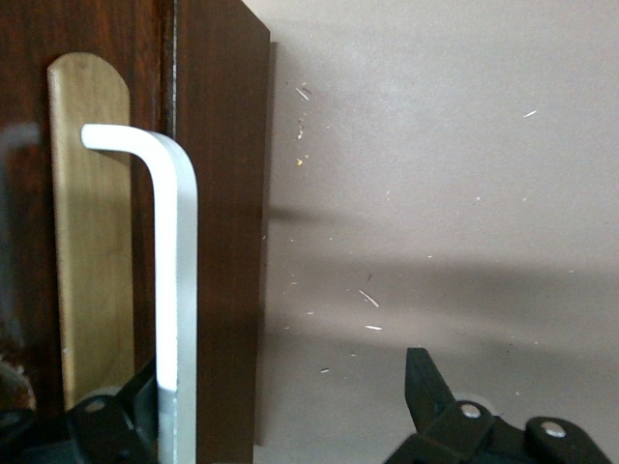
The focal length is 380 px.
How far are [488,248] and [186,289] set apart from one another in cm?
19.2

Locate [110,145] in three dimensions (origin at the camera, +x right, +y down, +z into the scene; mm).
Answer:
(-62, -28, 114)

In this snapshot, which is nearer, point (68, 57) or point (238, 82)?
point (68, 57)

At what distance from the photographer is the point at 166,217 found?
110 mm

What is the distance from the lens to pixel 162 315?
11.5 cm

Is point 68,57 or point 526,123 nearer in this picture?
point 68,57

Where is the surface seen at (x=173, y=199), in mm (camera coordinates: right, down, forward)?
(-40, -11, 108)

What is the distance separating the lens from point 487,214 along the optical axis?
0.232 m

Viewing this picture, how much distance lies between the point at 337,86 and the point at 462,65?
77 millimetres

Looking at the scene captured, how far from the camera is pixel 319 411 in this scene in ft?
0.922

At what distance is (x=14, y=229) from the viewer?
0.337 feet

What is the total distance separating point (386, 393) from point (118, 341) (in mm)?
193

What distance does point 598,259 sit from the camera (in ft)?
0.724

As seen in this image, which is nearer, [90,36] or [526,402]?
[90,36]

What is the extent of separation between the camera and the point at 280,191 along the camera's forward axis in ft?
0.864

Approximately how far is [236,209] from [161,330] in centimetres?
10.9

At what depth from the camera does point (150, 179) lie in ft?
0.472

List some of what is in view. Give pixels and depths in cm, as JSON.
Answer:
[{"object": "pale wood inlay", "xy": [93, 233], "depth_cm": 12.3}, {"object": "white bar handle", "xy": [177, 290], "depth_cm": 11.3}]
